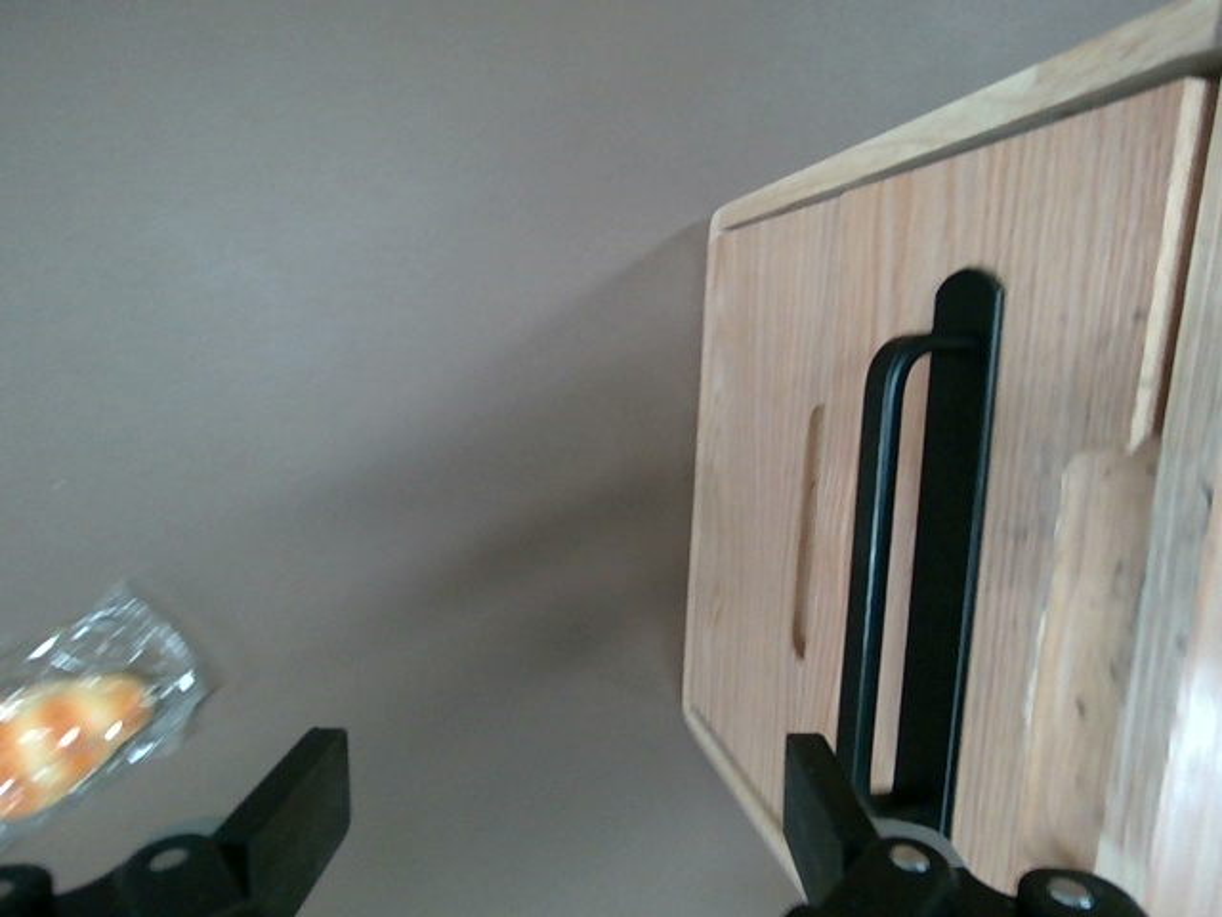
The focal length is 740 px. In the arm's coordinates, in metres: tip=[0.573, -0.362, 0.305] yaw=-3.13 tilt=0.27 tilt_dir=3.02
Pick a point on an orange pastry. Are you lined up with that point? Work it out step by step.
Orange pastry: at (84, 719)
Going straight down, the gripper lands at: (464, 464)
Gap right in the picture ~ -0.203 m
Gap up in the picture ~ -0.120 m
Picture right, in the arm's axes = (cos(yaw), sin(yaw)) = (cos(-3.13), sin(-3.13)) = (-1.000, -0.012)
Picture up, in the arm's axes = (-sin(yaw), cos(yaw)) = (0.012, -1.000)
Move = gap right * picture right + gap up * picture up = -0.203 * (-1.000, -0.012) + (-0.120) * (0.012, -1.000) = (0.202, 0.122) m
New position = tip + move = (0.573, -0.362) + (0.202, 0.122) = (0.775, -0.240) m
Length of the move = sqrt(0.202**2 + 0.122**2) = 0.236 m
Lined up (within 0.02 m)? 0.236 >= 0.02, so no
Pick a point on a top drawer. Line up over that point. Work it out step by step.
Top drawer: at (1041, 342)
Going straight down, the gripper lands at: (464, 464)
Gap right in the picture ~ 0.143 m
Gap up in the picture ~ 0.075 m
Picture right, in the arm's axes = (cos(yaw), sin(yaw)) = (cos(-3.13), sin(-3.13)) = (-1.000, -0.012)
Picture up, in the arm's axes = (-sin(yaw), cos(yaw)) = (0.012, -1.000)
Move = gap right * picture right + gap up * picture up = 0.143 * (-1.000, -0.012) + 0.075 * (0.012, -1.000) = (-0.142, -0.077) m
New position = tip + move = (0.573, -0.362) + (-0.142, -0.077) = (0.431, -0.439) m
Length of the move = sqrt((-0.142)**2 + (-0.077)**2) = 0.162 m
Already lined up (within 0.02 m)? 0.162 >= 0.02, so no
